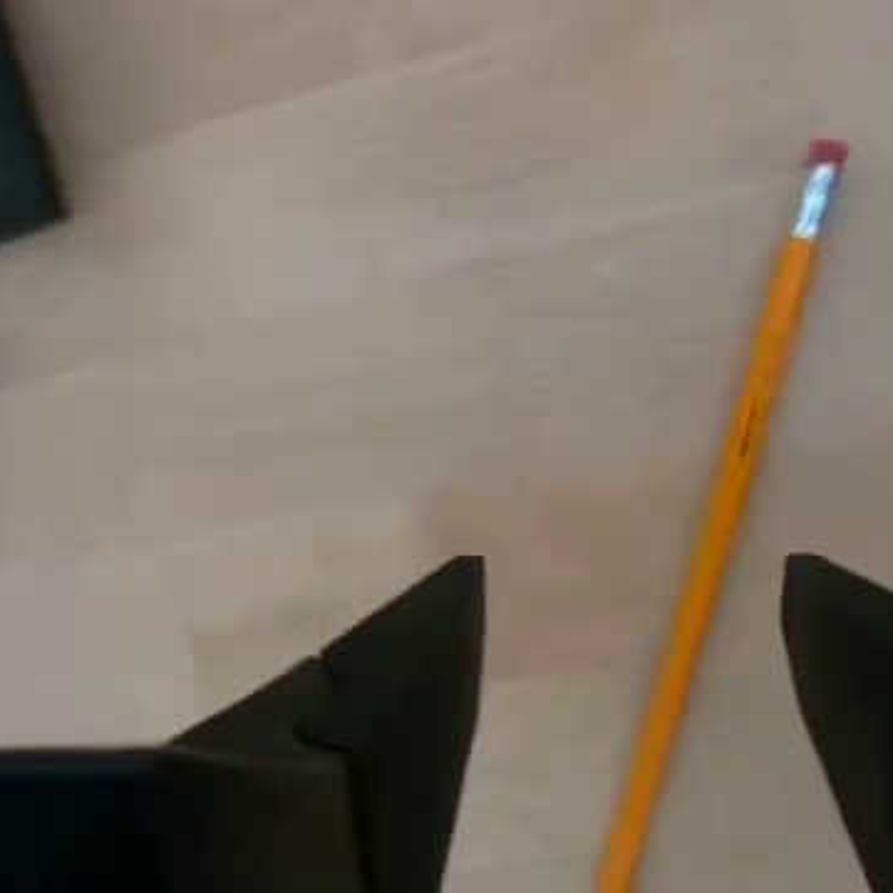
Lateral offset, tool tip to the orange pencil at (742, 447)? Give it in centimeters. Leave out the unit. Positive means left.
-3.1
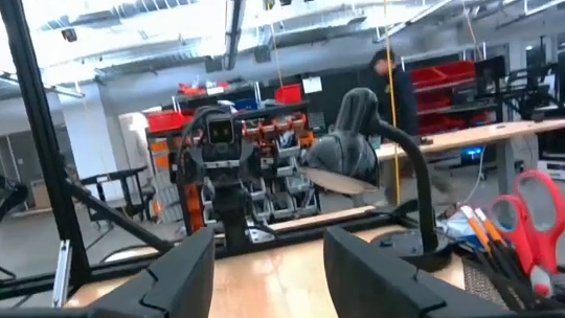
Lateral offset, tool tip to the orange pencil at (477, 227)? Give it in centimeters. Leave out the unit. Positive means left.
-25.0
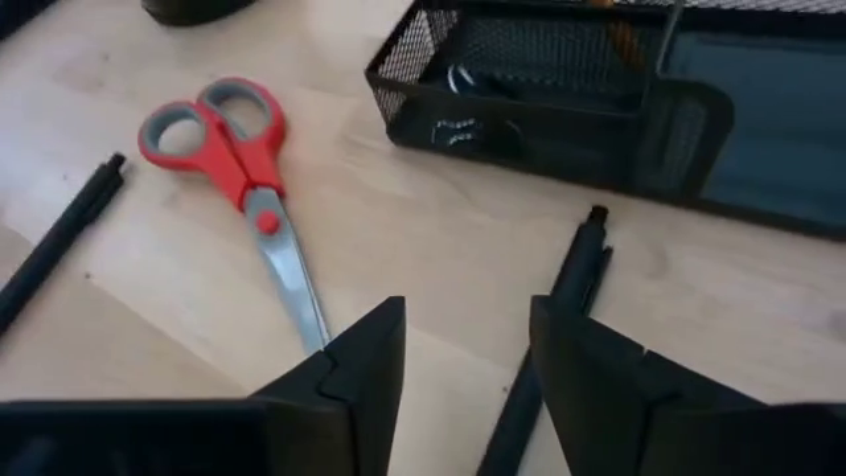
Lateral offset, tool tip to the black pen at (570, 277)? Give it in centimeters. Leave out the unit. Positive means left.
-3.8
